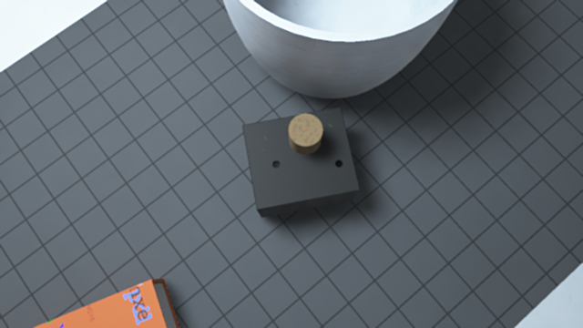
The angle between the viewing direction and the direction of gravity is 14 deg.
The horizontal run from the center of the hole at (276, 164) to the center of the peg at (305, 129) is 1 in.
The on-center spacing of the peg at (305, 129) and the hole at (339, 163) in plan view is 1 in.
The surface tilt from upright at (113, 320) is 90 deg.
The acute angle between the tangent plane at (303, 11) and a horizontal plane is 0 deg.
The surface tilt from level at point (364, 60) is 89 deg.
